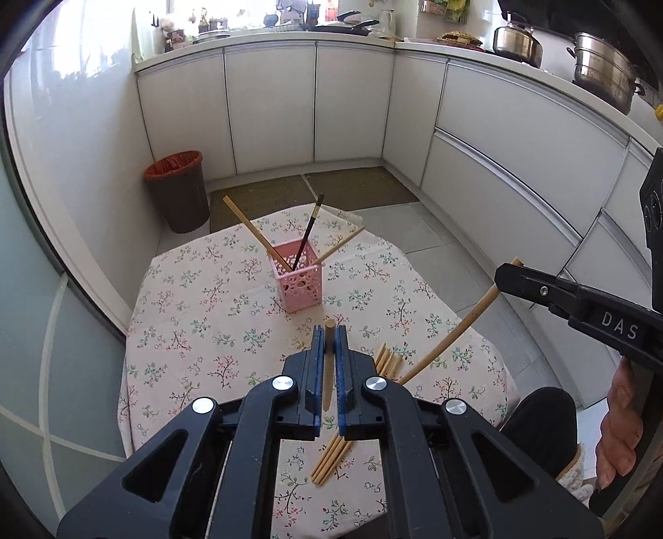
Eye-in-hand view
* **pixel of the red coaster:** Not in frame
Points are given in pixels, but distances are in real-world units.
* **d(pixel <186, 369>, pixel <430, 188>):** 112.0 centimeters
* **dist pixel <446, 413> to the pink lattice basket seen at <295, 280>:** 34.4 centimeters
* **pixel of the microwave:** Not found
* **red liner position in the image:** <174, 164>
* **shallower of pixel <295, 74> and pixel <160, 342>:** Pixel <160, 342>
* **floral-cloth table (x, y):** <199, 332>
